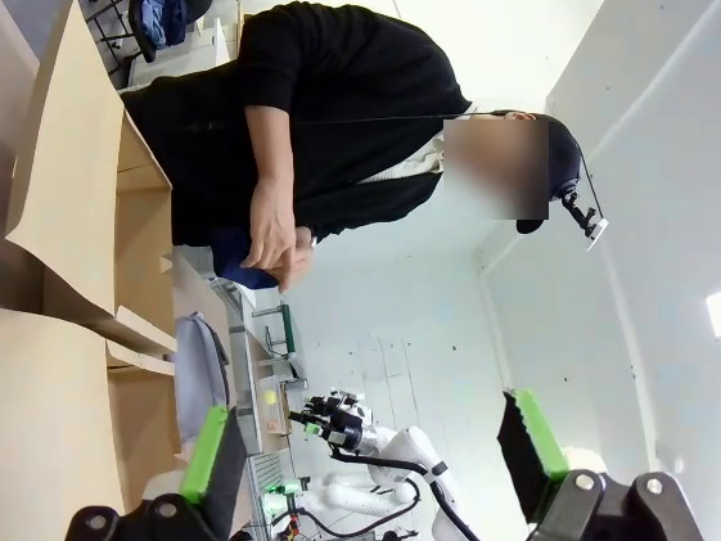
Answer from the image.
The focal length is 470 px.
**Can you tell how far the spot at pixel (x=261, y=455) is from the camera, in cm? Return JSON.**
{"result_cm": 212.7}

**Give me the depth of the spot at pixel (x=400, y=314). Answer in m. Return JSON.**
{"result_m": 4.022}

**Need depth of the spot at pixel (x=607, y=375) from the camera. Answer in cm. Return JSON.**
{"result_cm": 258.2}

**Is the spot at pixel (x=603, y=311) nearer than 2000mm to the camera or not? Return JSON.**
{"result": false}

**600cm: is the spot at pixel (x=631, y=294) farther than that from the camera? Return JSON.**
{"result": false}

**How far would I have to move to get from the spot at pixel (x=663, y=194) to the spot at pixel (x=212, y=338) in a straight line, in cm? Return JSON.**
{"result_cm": 233.1}

